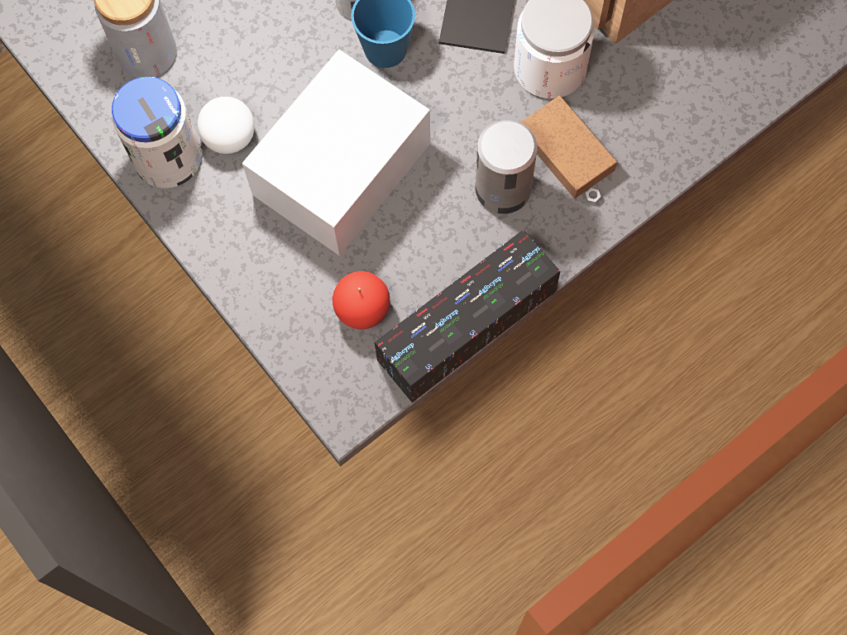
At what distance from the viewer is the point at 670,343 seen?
2.281 meters

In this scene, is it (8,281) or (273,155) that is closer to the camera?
(273,155)

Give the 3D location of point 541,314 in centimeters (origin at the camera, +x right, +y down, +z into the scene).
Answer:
(19.3, -0.5, 229.9)

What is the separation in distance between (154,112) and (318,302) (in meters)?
0.282

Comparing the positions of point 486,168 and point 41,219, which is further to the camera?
point 41,219

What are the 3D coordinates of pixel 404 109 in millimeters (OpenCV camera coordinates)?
(-21, -236, 1594)

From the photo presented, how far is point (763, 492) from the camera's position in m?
2.202

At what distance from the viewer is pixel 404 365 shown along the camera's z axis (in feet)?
4.991

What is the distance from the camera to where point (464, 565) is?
2173 mm

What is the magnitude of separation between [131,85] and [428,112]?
1.090 feet

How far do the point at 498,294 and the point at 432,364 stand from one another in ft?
0.353

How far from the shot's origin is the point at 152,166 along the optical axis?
1603 mm

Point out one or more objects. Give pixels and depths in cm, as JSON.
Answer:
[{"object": "jar", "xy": [156, 131], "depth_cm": 153.9}]

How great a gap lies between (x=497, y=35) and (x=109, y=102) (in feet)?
1.570

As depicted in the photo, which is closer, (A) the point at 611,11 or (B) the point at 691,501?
(B) the point at 691,501

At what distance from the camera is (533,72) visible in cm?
164.3

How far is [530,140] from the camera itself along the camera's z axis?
1546mm

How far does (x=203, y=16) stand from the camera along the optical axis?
1.739 m
